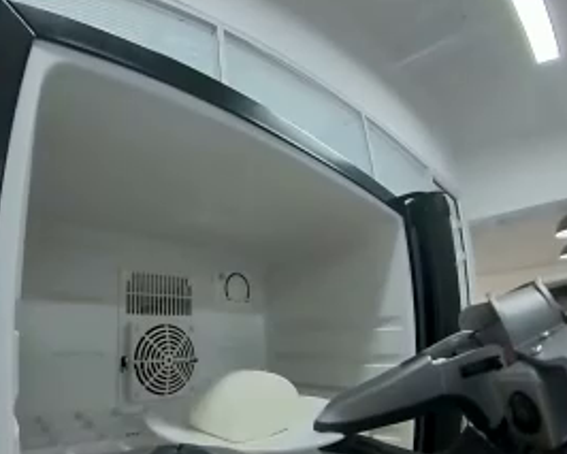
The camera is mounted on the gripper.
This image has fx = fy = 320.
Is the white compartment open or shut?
Open
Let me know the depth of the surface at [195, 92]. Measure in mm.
163
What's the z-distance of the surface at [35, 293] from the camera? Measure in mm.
224
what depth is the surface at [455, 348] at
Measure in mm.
187
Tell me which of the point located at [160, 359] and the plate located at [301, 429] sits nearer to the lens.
plate
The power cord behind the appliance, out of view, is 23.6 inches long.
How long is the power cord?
23.6 inches
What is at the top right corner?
It is a bright, long ceiling light.
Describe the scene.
A camera looks up into an open white compartment, like the inside of a small fridge, with vents on its back wall. A pale, rounded object sits on a white plate, and a grey and black gripper reaches in from the right. A white ceiling with a bright light is visible above.
